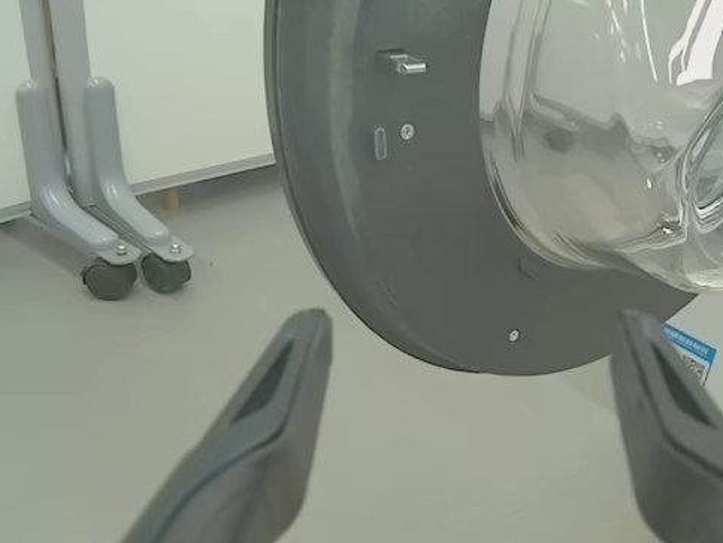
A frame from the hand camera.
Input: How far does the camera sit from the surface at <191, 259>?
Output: approx. 41.1 in
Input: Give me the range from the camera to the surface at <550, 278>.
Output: approx. 16.2 in
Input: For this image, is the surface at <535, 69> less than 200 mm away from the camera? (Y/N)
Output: N
